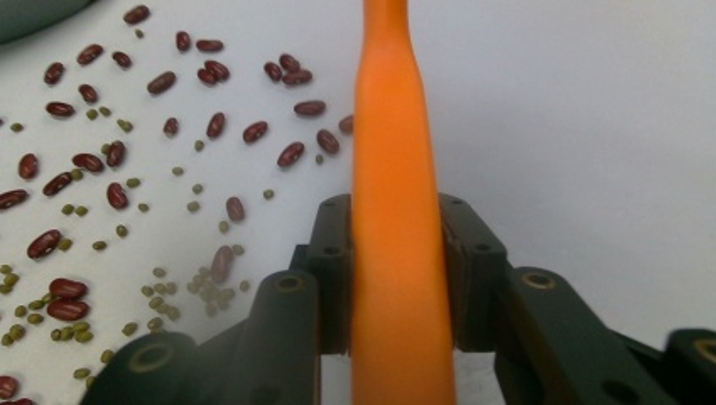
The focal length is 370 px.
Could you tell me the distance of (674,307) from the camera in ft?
0.465

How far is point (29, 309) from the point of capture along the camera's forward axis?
0.155m

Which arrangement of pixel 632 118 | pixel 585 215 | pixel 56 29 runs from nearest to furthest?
pixel 585 215
pixel 632 118
pixel 56 29

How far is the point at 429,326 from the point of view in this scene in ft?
0.239

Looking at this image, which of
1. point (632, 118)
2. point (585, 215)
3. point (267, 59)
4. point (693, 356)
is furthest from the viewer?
point (267, 59)

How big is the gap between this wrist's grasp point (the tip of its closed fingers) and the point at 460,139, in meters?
0.090

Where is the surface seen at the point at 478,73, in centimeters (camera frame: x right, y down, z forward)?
(6.7, -7.1, 20.1)

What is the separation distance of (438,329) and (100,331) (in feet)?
0.482

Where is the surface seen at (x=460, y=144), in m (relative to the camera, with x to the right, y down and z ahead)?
(0.051, -0.028, 0.181)

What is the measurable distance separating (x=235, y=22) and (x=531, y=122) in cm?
18.8

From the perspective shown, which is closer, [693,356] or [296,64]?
[693,356]

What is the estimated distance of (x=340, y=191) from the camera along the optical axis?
0.173 metres

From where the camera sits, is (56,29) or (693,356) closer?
(693,356)

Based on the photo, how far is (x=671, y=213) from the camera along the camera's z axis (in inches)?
6.25

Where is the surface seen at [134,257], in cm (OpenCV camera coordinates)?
(-10.1, 2.5, 16.4)

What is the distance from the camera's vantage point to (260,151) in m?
0.186

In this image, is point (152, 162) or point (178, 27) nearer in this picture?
point (152, 162)

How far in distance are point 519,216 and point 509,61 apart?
0.095m

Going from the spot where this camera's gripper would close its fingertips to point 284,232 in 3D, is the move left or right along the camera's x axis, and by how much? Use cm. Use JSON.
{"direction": "left", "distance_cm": 4.2}

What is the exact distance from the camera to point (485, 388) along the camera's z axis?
0.130m

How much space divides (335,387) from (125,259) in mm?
109

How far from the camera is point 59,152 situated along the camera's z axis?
0.638 feet

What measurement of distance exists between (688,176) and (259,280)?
7.79 inches

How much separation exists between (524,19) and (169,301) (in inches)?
9.56

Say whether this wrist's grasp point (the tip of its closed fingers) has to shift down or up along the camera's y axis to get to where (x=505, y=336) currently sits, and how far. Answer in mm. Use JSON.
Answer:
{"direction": "down", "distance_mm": 18}

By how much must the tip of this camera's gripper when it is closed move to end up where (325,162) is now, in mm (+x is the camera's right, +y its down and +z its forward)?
(-25, -26, 68)

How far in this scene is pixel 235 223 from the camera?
168 mm
